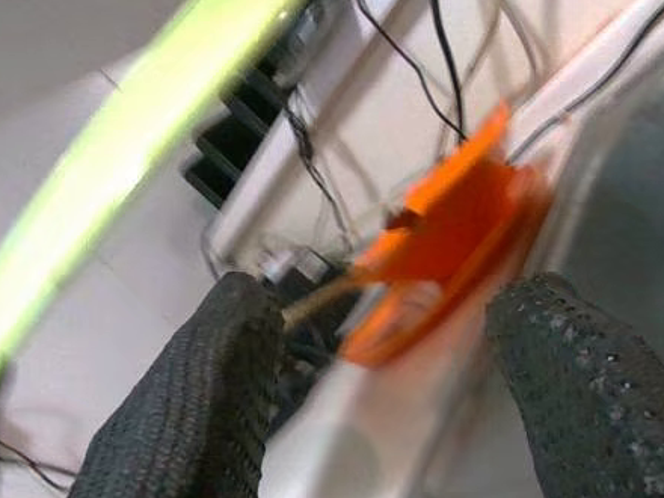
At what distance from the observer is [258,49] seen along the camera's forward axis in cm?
12.7

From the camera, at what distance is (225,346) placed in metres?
0.074

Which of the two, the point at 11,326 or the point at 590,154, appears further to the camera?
the point at 590,154

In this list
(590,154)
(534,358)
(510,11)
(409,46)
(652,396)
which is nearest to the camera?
(652,396)

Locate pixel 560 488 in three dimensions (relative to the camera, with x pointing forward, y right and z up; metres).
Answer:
(0.076, 0.030, -0.031)

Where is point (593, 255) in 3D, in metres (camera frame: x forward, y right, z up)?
(0.346, 0.154, -0.004)

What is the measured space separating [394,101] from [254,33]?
0.557 meters

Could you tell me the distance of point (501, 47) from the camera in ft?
1.873

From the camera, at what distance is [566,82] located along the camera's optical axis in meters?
0.554

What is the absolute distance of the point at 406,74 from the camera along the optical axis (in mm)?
636

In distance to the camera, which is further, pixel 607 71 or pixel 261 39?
pixel 607 71

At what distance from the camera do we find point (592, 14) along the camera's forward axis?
1.709 feet

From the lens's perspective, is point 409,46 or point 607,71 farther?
point 409,46

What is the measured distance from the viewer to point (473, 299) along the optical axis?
1.322 feet

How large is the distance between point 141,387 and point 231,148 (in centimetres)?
85.7

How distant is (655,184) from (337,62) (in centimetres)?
37.0

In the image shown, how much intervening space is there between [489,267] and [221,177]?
625 millimetres

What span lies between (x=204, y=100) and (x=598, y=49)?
0.505m

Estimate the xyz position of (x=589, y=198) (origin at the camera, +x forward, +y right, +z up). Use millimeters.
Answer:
(379, 166, 33)

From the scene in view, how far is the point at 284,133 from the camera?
751 millimetres

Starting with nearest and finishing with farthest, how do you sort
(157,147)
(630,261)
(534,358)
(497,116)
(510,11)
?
(534,358) < (157,147) < (630,261) < (497,116) < (510,11)

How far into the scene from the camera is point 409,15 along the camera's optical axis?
594 millimetres

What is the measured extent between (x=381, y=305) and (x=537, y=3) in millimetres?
316
